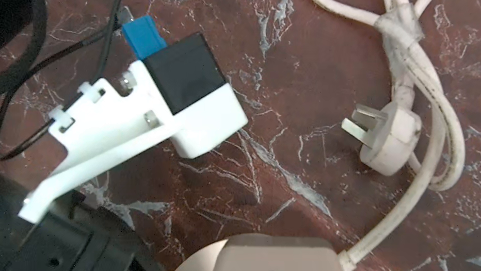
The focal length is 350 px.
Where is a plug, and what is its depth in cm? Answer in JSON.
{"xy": [389, 130], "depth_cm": 17.9}
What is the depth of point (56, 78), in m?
0.247
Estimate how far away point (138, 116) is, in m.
0.148
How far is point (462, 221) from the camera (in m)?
0.201
